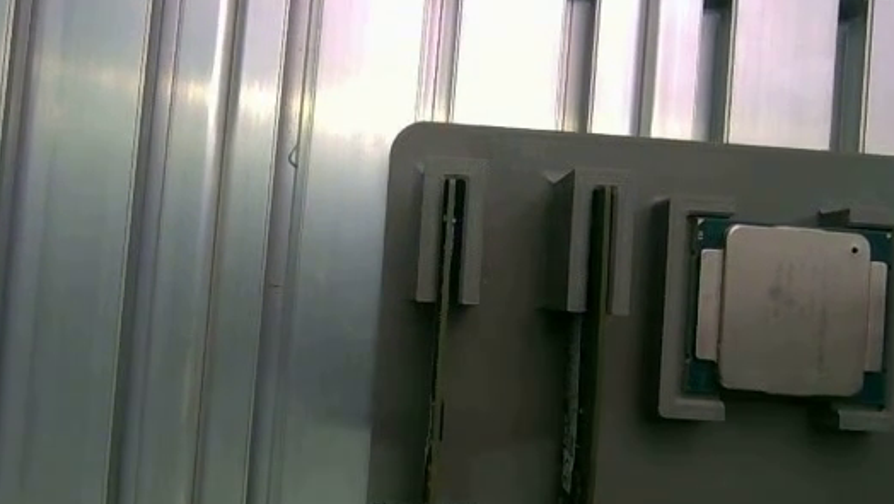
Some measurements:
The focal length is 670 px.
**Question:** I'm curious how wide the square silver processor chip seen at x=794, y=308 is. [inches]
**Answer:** 1.5 in

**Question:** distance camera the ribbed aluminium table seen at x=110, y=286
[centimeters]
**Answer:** 19.0 cm

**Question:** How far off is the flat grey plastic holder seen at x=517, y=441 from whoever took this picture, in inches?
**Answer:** 7.2 in

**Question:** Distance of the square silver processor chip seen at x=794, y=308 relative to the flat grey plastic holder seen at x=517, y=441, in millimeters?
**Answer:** 79 mm

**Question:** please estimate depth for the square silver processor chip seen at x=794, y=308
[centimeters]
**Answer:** 17.1 cm

